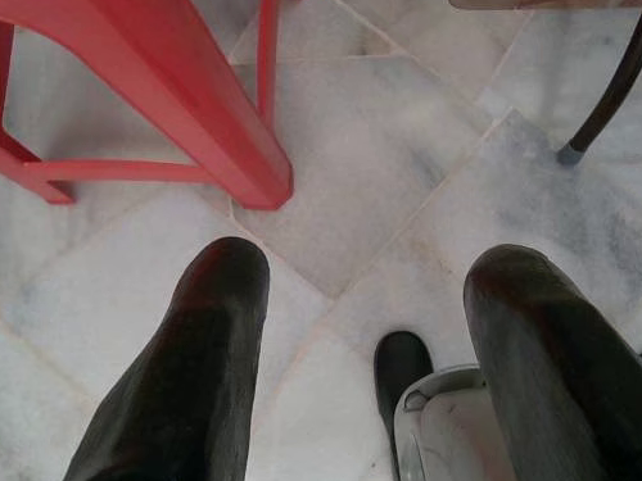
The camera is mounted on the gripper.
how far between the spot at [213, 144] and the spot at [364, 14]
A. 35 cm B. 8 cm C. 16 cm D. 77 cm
A

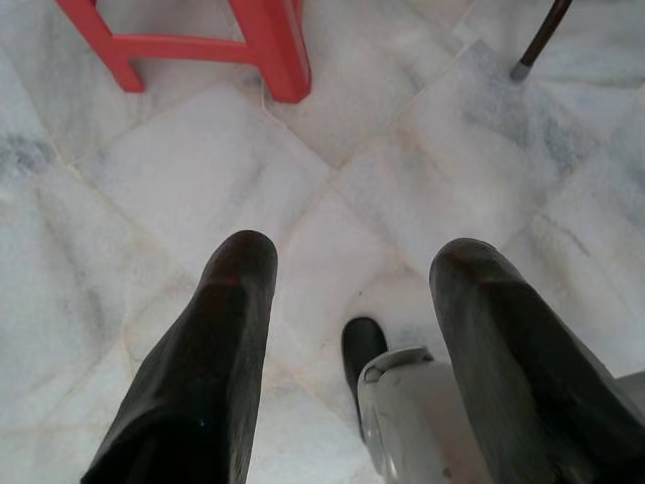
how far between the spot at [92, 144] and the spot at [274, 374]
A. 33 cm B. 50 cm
B

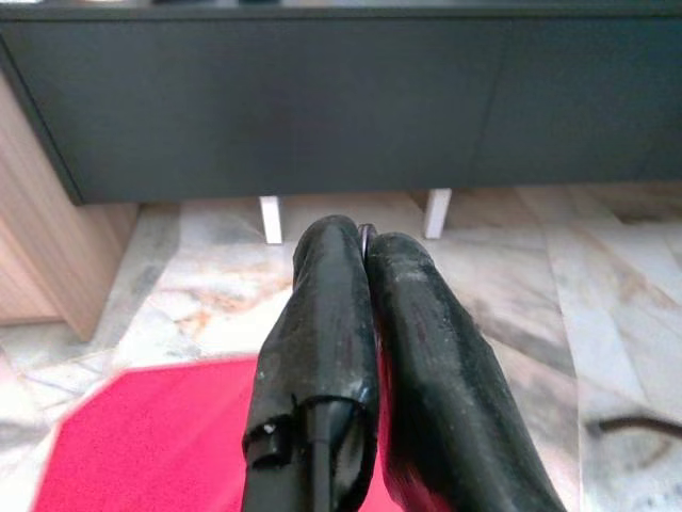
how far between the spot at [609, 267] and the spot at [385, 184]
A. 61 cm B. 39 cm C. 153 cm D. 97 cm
A

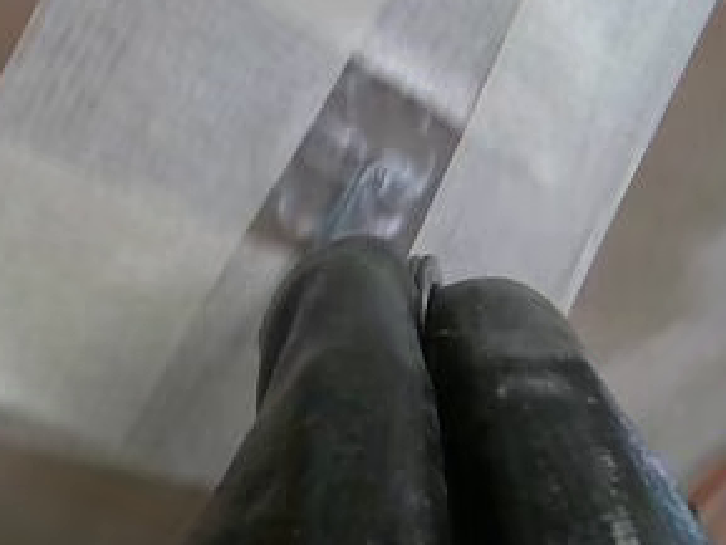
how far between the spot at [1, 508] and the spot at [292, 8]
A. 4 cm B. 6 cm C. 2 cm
B

